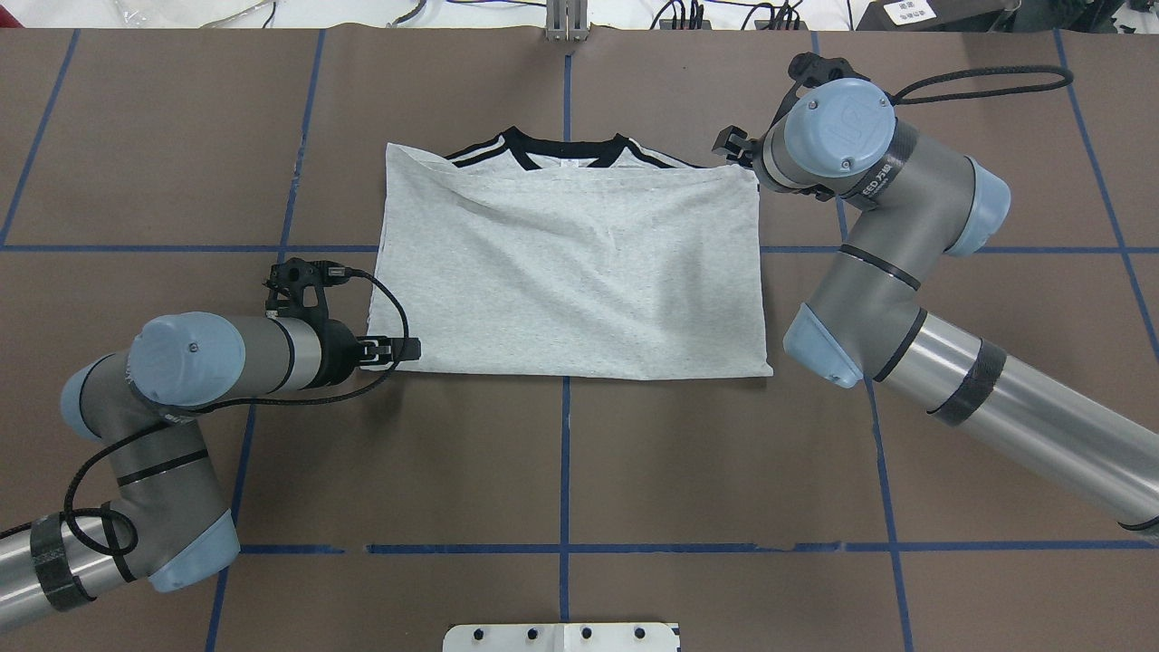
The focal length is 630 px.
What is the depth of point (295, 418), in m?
0.808
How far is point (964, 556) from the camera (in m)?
0.761
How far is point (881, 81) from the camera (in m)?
1.014
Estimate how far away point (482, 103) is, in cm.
98.6
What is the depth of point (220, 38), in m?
1.026
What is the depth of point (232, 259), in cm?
89.1
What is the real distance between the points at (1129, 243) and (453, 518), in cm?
101.4
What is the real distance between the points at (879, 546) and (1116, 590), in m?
0.283
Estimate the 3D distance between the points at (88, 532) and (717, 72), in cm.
98.4
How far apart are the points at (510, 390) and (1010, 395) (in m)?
0.542
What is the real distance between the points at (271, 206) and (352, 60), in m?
0.277
